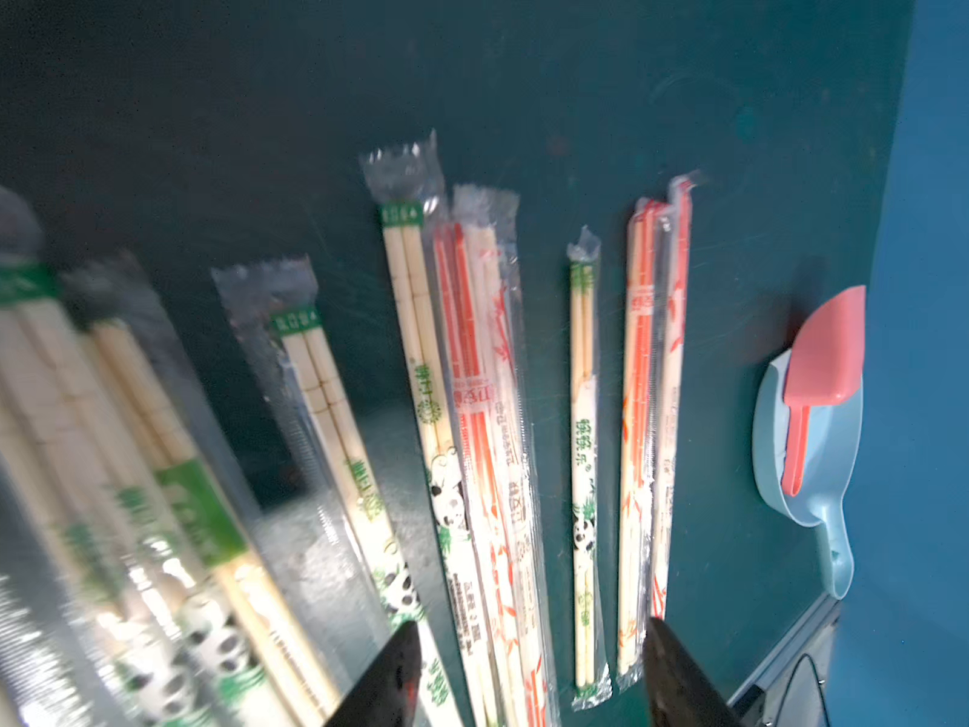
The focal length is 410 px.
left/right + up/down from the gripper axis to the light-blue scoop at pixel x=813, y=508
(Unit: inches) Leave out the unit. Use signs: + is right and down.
(8.6, 5.5)
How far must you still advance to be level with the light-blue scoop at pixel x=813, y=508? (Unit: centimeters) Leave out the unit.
18.0
